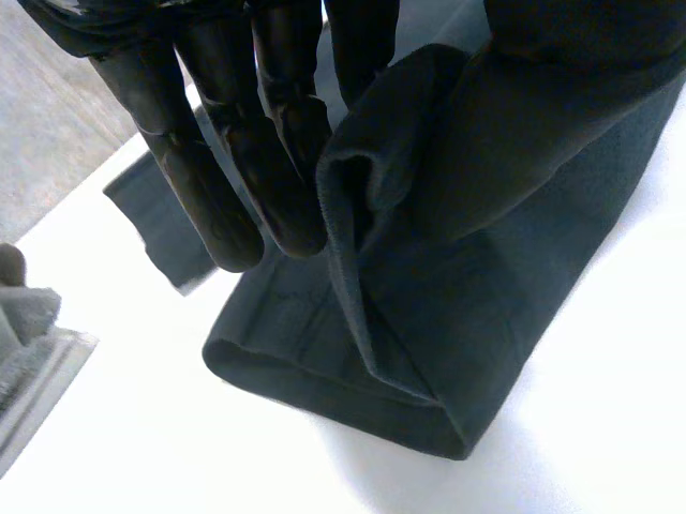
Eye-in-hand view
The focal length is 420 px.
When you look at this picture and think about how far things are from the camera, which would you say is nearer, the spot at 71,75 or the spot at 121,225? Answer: the spot at 121,225
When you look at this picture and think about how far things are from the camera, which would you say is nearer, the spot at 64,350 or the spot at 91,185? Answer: the spot at 64,350
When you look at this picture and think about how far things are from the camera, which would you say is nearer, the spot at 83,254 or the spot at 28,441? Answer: the spot at 28,441
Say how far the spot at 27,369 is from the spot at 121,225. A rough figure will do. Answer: 19 cm
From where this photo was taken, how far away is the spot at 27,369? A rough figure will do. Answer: 30 cm
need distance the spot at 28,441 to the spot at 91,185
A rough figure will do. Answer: 44 cm
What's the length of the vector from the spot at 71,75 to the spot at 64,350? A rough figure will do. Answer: 50 cm
